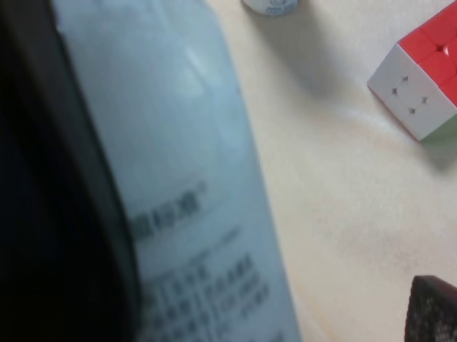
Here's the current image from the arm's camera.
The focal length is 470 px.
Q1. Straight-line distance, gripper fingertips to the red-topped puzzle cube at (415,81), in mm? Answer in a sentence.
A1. The gap from the gripper tips to the red-topped puzzle cube at (415,81) is around 245 mm.

